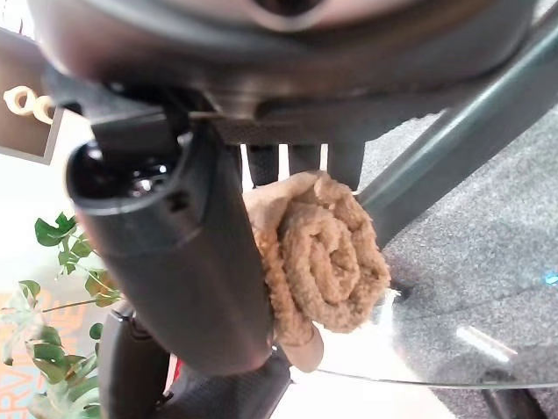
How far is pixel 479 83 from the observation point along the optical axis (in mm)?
56

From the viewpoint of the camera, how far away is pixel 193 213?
0.197ft

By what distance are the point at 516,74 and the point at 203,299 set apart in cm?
33.4

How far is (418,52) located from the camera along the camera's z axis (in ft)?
0.151

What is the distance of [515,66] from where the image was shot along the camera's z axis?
0.250 metres

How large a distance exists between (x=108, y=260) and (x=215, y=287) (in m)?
0.027

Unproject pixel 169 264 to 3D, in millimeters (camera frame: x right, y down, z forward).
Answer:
(-26, 13, 64)

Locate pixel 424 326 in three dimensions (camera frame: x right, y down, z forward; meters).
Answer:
(0.300, 0.242, 0.546)

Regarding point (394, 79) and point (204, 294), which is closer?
point (394, 79)

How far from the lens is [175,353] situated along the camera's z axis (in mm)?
85

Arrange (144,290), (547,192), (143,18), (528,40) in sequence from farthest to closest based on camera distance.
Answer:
(547,192), (528,40), (144,290), (143,18)

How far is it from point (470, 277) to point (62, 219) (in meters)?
1.444

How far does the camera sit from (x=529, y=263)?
0.452 meters

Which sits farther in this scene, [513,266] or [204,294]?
[513,266]

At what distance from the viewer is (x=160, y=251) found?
0.061m

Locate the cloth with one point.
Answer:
(323, 263)

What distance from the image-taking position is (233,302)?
79 mm
